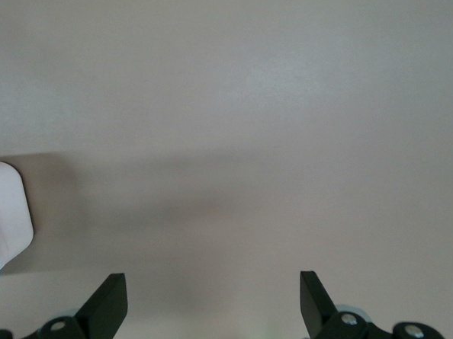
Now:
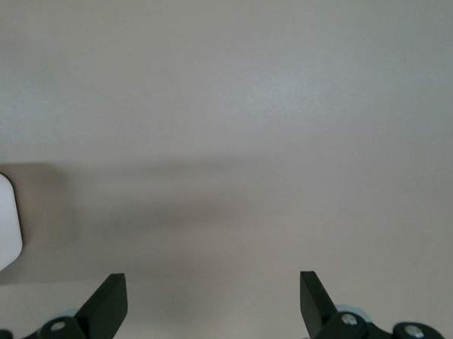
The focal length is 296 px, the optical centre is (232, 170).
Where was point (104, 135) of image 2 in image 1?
[107, 123]
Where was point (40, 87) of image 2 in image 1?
[42, 79]
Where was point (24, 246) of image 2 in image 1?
[35, 234]
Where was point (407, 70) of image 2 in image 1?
[405, 46]
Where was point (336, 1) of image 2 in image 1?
out of view
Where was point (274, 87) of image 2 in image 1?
[273, 69]
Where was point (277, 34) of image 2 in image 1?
[274, 15]
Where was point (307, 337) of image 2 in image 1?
on the gripper
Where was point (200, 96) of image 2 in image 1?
[199, 80]
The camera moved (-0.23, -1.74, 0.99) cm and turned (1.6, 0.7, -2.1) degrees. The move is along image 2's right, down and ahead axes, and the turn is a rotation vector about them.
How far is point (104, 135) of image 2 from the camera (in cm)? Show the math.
In image 1: (107, 123)
Lens distortion: small
With the camera's turn undone = (107, 123) rotated by (-1.6, -0.7, 2.1) degrees = (105, 127)
Parallax in y = 127 - 135 = -8 px, too small to triangulate
Depth ≈ 56.9 cm
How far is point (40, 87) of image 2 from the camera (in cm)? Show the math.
In image 1: (42, 79)
Lens distortion: small
With the camera's turn undone = (42, 79) rotated by (-1.6, -0.7, 2.1) degrees = (42, 80)
Parallax in y = 80 - 87 = -7 px, too small to triangulate
Depth ≈ 55.5 cm
